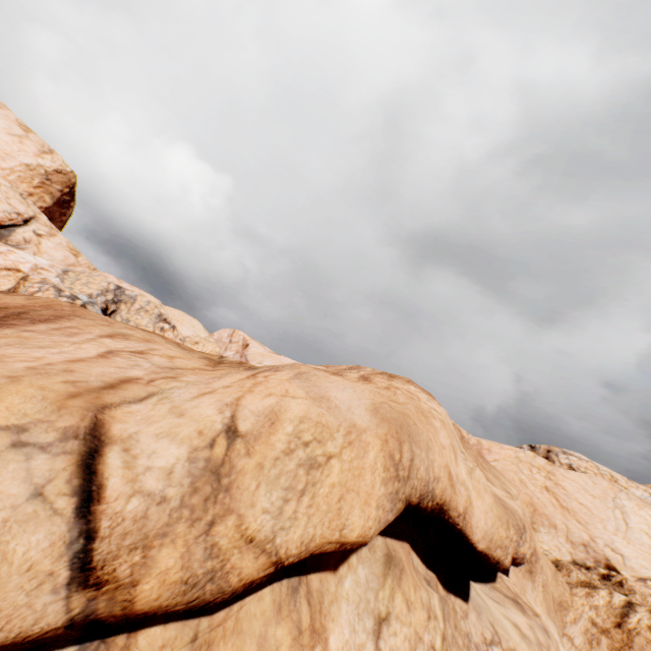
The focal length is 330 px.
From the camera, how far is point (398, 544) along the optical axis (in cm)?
590

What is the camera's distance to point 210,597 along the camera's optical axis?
131 inches

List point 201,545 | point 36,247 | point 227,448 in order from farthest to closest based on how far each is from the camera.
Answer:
point 36,247, point 227,448, point 201,545

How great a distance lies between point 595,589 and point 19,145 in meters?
78.7

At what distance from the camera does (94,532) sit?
2992 mm

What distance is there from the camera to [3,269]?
27422mm

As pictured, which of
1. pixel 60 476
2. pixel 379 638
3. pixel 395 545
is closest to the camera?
pixel 60 476

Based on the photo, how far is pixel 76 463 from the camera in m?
3.23

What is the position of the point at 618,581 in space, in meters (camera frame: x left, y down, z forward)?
(-12.28, 10.70, 13.62)

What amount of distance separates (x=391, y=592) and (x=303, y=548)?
6.81ft

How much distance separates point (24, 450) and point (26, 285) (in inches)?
1337

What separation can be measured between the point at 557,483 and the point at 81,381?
105 feet

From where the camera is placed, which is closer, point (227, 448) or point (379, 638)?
point (227, 448)

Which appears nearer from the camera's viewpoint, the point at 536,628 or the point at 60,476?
the point at 60,476

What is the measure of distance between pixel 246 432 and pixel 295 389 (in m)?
1.40

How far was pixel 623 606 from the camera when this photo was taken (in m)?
11.2

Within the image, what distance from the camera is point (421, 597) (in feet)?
16.4

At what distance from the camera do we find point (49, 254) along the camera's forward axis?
32.9 meters

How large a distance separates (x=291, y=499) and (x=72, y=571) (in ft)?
6.95

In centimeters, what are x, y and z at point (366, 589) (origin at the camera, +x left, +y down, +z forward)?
(-61, 389, 480)

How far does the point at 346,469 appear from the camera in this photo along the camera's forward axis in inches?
180

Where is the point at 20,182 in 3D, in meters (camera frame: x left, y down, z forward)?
(46.27, -21.71, 49.44)

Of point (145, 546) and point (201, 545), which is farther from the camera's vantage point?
point (201, 545)
